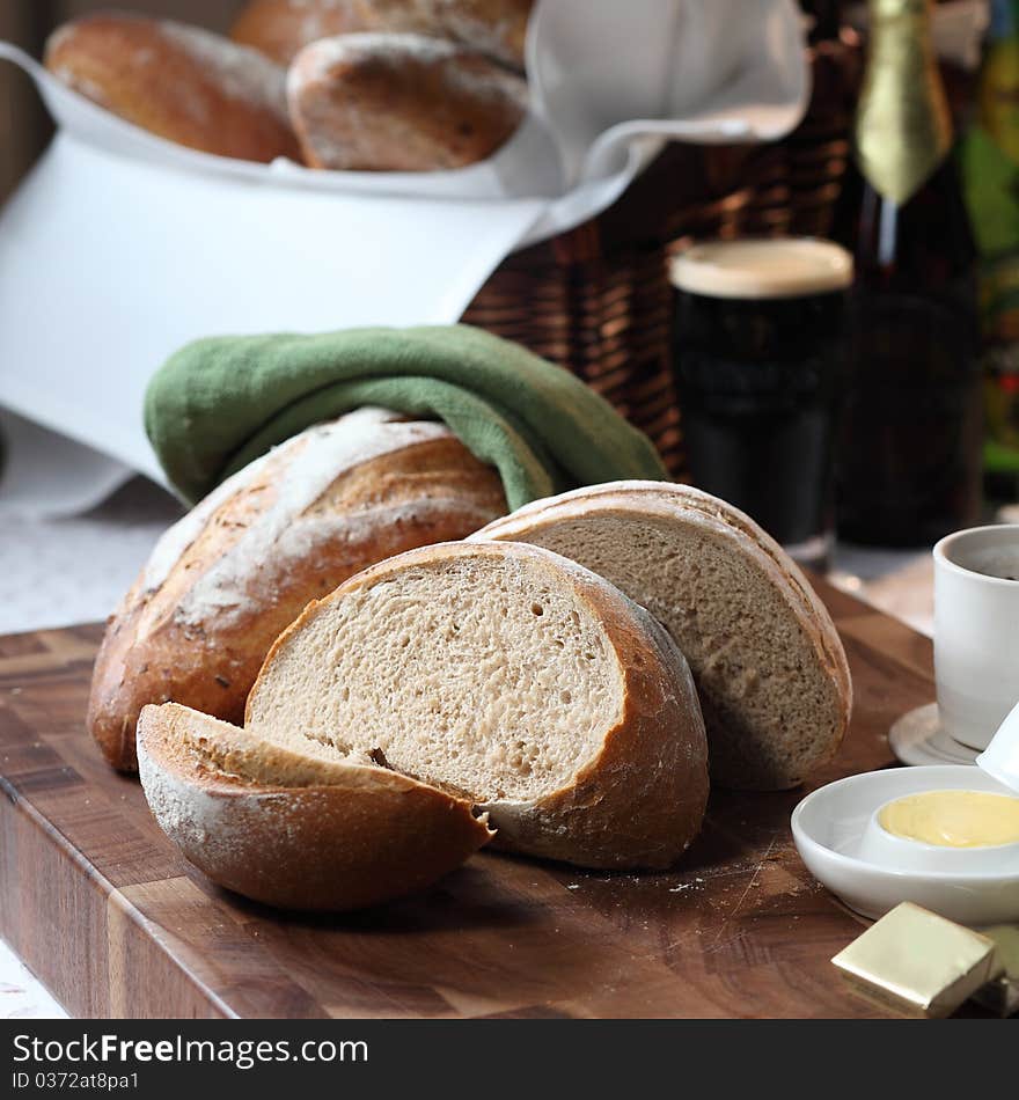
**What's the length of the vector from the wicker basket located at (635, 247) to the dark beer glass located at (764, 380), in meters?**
Approximately 0.110 meters

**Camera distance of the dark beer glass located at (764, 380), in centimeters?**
Approximately 138.6 centimeters

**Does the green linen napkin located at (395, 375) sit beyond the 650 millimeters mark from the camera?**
Yes

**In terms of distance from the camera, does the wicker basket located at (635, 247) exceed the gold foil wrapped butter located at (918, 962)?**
Yes

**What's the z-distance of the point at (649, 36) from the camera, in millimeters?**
Approximately 1377 millimeters

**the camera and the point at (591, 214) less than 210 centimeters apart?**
Yes

